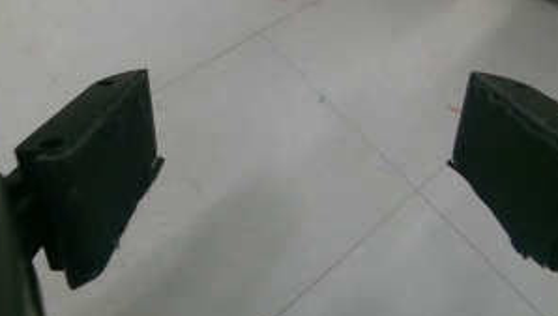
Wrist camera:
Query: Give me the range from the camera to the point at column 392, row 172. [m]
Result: 0.151 m
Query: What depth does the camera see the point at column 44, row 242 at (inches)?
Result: 2.9 in
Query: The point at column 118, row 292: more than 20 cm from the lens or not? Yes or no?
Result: no
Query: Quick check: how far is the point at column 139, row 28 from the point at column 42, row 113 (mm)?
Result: 53 mm
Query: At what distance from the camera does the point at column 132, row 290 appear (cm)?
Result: 12.8 cm
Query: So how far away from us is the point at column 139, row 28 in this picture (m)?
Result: 0.172 m
